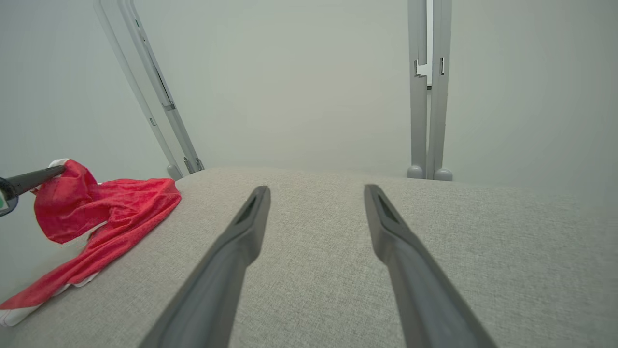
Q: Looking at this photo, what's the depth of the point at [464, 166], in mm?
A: 584 mm from the camera.
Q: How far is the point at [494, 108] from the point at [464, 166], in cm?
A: I get 15.2 cm.
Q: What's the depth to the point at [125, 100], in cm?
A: Roughly 91.8 cm from the viewpoint.
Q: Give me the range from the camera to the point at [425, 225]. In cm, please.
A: Close to 25.6 cm.
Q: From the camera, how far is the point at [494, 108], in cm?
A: 49.6 cm from the camera.
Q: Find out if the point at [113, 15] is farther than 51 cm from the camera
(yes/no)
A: Yes.
